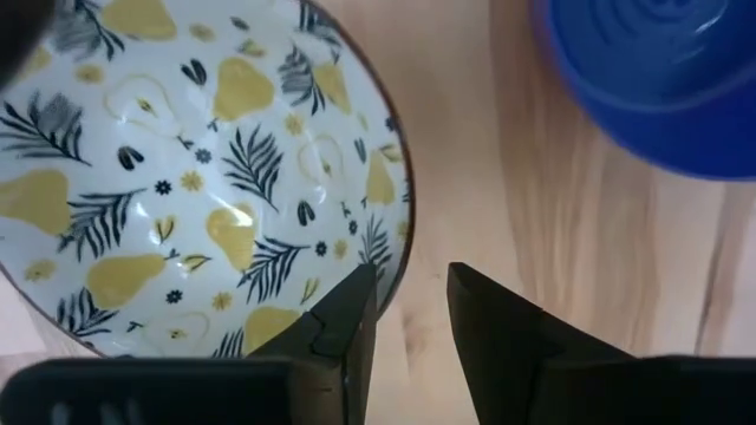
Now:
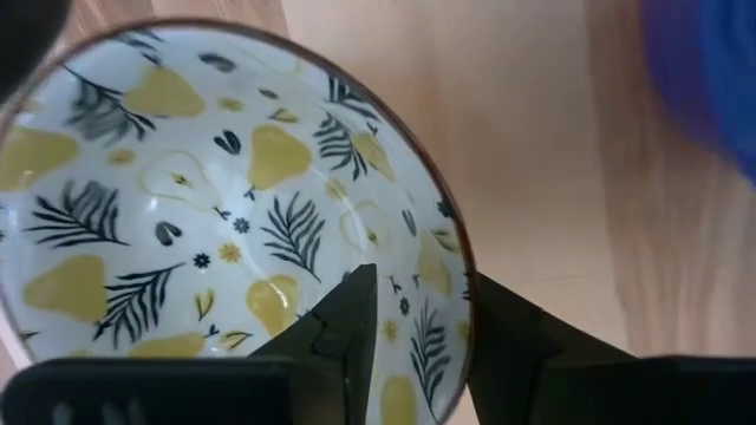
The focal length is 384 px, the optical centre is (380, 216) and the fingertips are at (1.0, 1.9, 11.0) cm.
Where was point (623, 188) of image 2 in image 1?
[513, 130]
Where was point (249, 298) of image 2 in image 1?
[209, 224]
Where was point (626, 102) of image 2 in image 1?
[516, 55]
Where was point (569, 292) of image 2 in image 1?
[473, 220]
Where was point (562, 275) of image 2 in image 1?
[467, 206]
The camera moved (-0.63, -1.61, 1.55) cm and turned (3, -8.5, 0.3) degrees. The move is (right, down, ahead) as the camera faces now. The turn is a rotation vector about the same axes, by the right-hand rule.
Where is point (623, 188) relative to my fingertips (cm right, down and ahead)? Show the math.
Match in image 1: (513, 130)
Lens distortion: small
Corrected for the turn = (513, 130) rotated by (-3, 8.5, -0.3) degrees = (578, 145)
Disparity in x = 578 − 623 = -45 px
Pixels from centre = 578 − 380 = 198 px
Depth = (focal length × move right − pixels from centre × move ahead) / disparity = (384 × (-0.63) − 198 × 1.55) / (-45) = (-241.92 − 306.9) / (-45) = -548.82 / (-45) = 12.2 cm
Right of the camera = (x − centre x) × depth / focal length = (623 − 380) × 12.2 / 384 = 7.7 cm
Down from the camera = (y − centre y) × depth / focal length = (188 − 216) × 12.2 / 384 = -0.9 cm
From the fingertips = (right, down, depth) − fingertips = (7.7, -0.9, 12.2) − (1.0, 1.9, 11.0) = (6.7, -2.8, 1.2) cm
Between the fingers? no
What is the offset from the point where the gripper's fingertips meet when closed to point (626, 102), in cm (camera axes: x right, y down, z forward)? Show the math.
Match in image 1: (516, 55)
Lens distortion: small
Corrected for the turn = (516, 55) rotated by (-3, 8.5, -0.3) degrees = (580, 68)
Disparity in x = 580 − 626 = -46 px
Pixels from centre = 580 − 380 = 200 px
Depth = (focal length × move right − pixels from centre × move ahead) / disparity = (384 × (-0.63) − 200 × 1.55) / (-46) = (-241.92 − 310) / (-46) = -551.92 / (-46) = 12.0 cm
Right of the camera = (x − centre x) × depth / focal length = (626 − 380) × 12.0 / 384 = 7.7 cm
Down from the camera = (y − centre y) × depth / focal length = (102 − 216) × 12.0 / 384 = -3.6 cm
From the fingertips = (right, down, depth) − fingertips = (7.7, -3.6, 12.0) − (1.0, 1.9, 11.0) = (6.7, -5.5, 1.0) cm
Between the fingers? no
